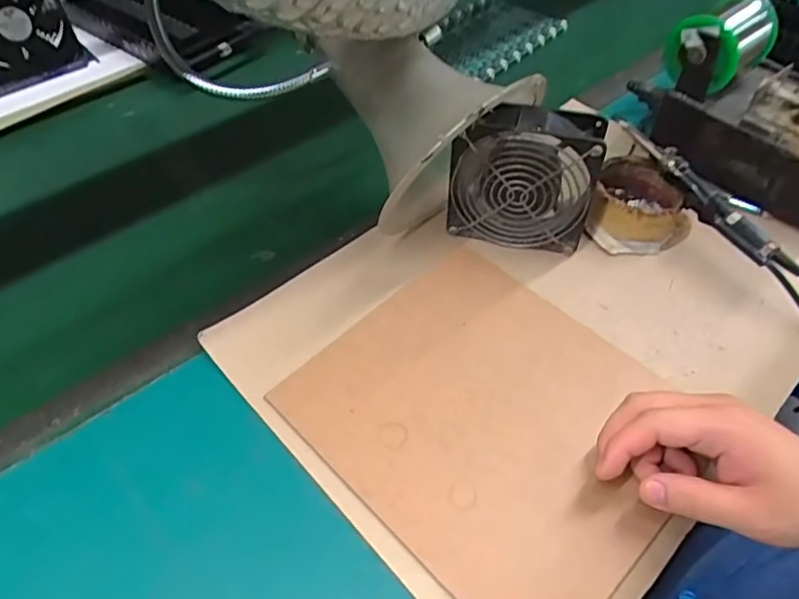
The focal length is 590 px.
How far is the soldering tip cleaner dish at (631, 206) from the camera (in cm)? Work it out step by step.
Opposite edges: (585, 223), (691, 223)
Actual size ≈ 9.8 cm
Apparent size = 691 − 585 = 106 px
Depth = focal length × actual size / apparent size = 590 × 9.8 / 106 = 54.5 cm
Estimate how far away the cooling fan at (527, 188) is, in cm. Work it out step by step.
Opposite edges: (450, 157), (605, 157)
Actual size ≈ 13.3 cm
Apparent size = 605 − 450 = 155 px
Depth = focal length × actual size / apparent size = 590 × 13.3 / 155 = 50.6 cm
